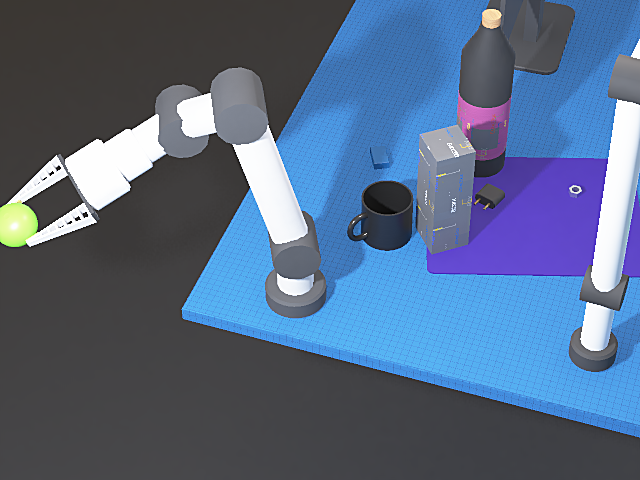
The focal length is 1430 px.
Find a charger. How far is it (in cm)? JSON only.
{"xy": [489, 196], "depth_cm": 239.6}
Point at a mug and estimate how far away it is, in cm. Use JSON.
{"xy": [384, 216], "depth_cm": 228.6}
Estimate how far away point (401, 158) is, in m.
2.50
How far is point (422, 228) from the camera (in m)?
2.34
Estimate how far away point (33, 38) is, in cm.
410.5
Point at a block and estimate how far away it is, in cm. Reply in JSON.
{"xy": [379, 157], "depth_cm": 248.1}
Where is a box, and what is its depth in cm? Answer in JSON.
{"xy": [444, 188], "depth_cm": 223.2}
